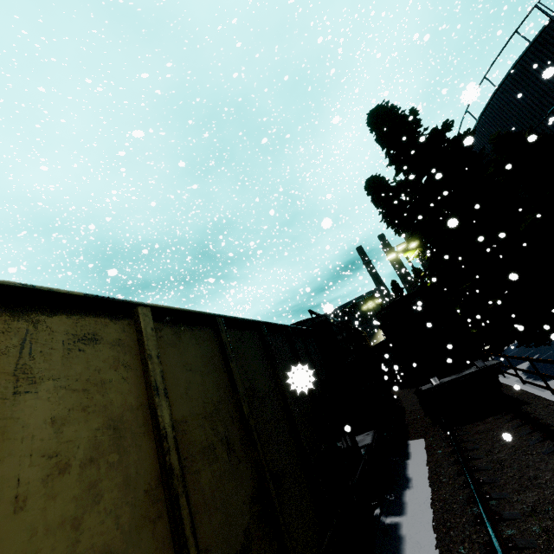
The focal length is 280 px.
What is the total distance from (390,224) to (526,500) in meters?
19.0

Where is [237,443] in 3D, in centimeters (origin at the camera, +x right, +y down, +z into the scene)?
(-41, 172, 286)

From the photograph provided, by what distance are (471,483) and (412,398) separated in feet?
48.8

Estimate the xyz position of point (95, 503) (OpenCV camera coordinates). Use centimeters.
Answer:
(-106, 133, 162)

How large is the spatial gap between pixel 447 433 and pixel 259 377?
8.58 m

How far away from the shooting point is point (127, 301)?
242 cm

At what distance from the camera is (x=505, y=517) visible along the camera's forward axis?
4.69 meters

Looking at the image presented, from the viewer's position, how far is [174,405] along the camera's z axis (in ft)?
7.96

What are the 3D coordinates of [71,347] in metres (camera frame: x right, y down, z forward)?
(-1.43, 0.49, 1.93)

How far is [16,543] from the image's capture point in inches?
51.0

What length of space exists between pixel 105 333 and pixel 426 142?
17.9 metres

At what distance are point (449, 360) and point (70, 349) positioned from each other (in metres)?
8.94

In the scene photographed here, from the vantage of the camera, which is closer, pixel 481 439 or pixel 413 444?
pixel 481 439

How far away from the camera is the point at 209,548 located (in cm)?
207

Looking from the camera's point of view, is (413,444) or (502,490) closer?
(502,490)

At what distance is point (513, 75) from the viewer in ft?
46.3

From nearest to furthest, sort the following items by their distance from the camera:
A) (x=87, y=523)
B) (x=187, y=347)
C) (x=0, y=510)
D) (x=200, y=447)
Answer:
(x=0, y=510), (x=87, y=523), (x=200, y=447), (x=187, y=347)

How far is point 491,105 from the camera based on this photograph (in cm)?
1564

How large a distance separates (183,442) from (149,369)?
681 millimetres

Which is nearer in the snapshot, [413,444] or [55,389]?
[55,389]

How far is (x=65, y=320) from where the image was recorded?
1.98m

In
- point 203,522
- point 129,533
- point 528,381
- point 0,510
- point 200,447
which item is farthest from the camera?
point 528,381

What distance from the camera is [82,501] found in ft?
5.17
